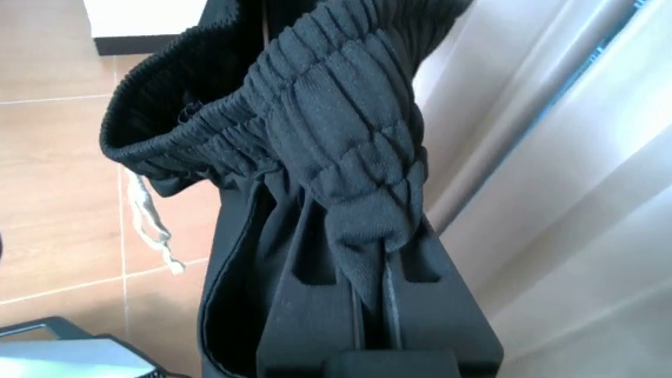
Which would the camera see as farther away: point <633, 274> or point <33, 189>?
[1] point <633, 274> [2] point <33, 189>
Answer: 2
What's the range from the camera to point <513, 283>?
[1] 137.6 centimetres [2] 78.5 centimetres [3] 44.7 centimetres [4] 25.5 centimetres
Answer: 2
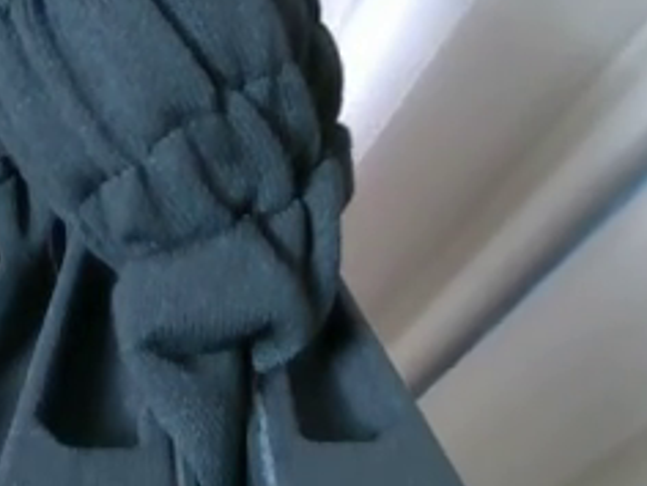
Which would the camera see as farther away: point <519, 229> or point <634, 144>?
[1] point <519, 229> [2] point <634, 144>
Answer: 1
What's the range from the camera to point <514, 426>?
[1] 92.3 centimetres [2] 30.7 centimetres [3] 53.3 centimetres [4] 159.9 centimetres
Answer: 1
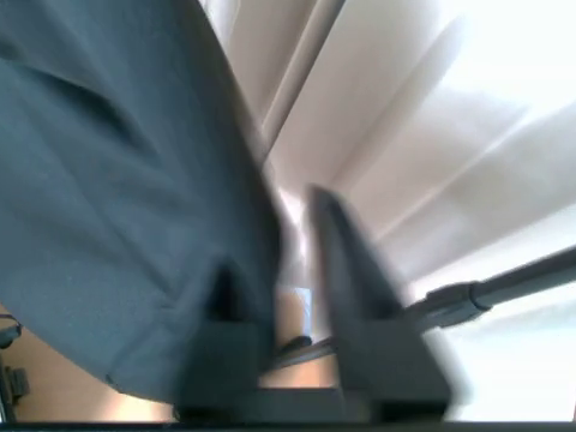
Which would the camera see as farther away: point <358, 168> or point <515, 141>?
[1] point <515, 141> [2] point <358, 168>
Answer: 2
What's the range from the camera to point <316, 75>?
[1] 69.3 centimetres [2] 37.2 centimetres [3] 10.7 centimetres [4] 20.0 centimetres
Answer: 1
